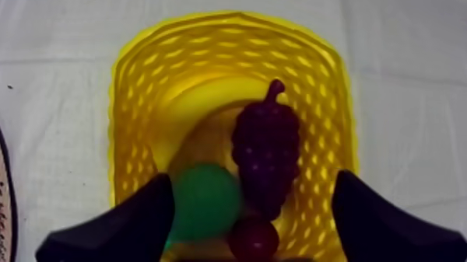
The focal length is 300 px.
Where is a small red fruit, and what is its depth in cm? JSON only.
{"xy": [254, 237], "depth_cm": 25.6}
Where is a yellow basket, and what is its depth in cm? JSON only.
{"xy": [229, 28], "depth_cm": 23.3}
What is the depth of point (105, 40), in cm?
29.2
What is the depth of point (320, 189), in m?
0.265
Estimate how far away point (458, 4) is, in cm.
42.9
